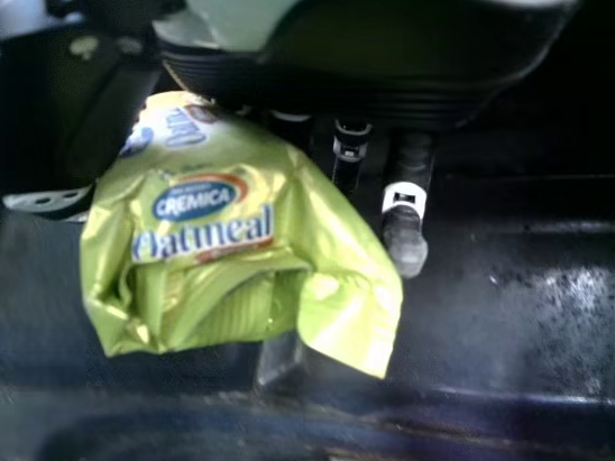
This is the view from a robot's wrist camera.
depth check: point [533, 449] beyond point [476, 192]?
no
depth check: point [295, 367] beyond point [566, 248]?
yes
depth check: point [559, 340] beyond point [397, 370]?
no
